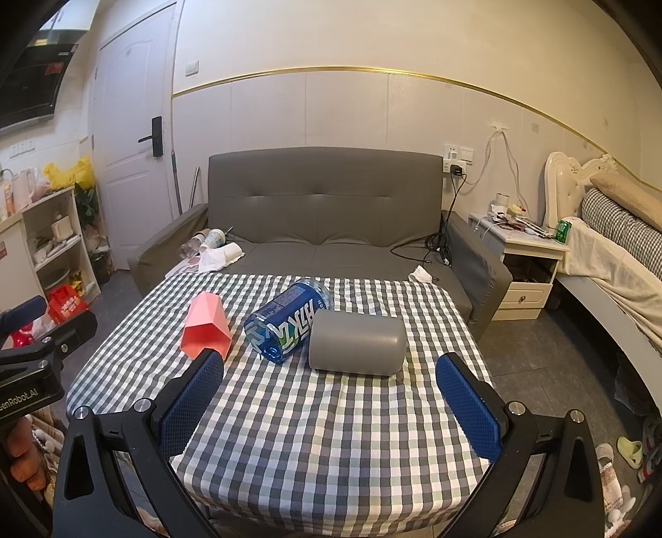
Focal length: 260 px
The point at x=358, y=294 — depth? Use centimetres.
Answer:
43 centimetres
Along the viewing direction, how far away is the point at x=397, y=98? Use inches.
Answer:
38 inches
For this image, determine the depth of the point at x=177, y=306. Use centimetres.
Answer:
39 centimetres
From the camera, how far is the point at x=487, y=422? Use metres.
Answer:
0.06 metres
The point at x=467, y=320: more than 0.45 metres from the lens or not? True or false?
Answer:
true
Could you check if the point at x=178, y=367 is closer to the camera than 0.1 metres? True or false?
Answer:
false
